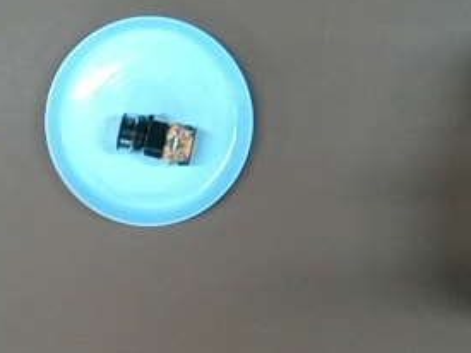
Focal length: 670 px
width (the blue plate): 18.8 cm
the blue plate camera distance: 61.4 cm
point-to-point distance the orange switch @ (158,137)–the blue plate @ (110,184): 6.5 cm
